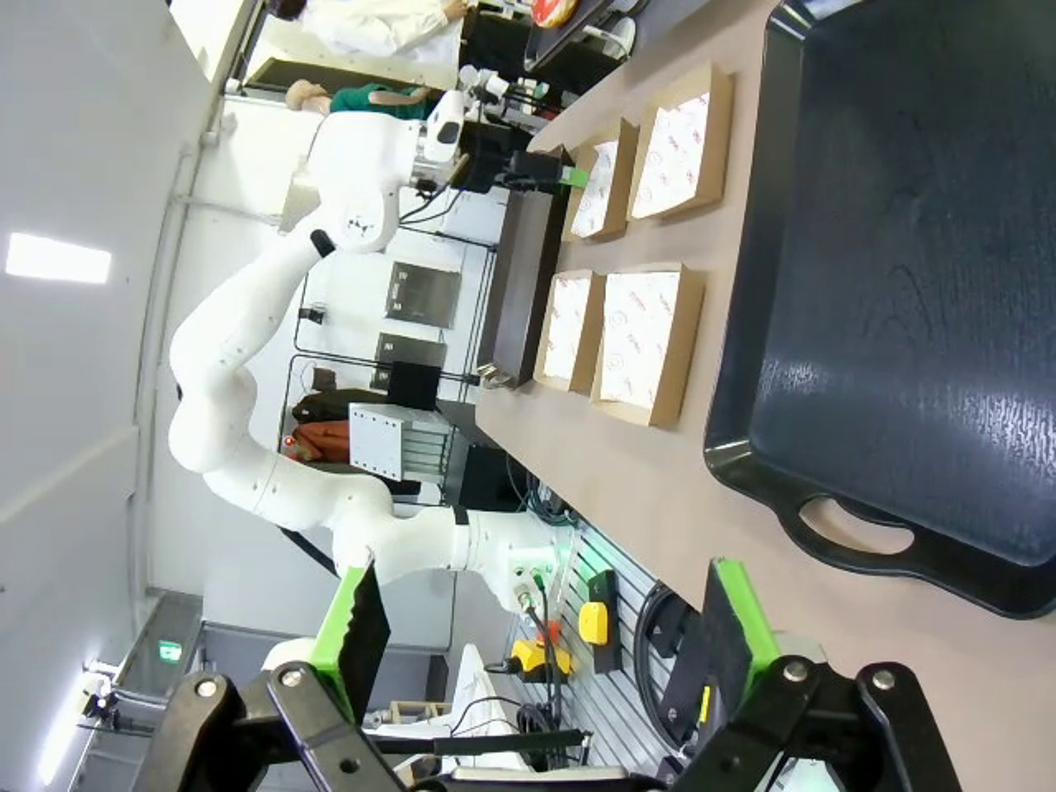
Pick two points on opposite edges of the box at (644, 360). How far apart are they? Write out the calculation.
Physical size ≈ 14.8 cm
Opposite edges: (636, 422), (658, 264)
Size in the image = √((658 - 636)² + (422 - 264)²) = 160 px
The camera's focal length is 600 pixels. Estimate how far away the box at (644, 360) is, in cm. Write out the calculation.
Depth = focal length × physical size / size in the image = 600 × 14.8 / 160 = 55.5 cm
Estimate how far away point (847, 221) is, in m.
0.337
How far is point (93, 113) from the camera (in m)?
2.018
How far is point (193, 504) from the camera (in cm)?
401.0
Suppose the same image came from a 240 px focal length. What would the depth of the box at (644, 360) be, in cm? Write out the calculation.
Depth = focal length × physical size / size in the image = 240 × 14.8 / 160 = 22.2 cm
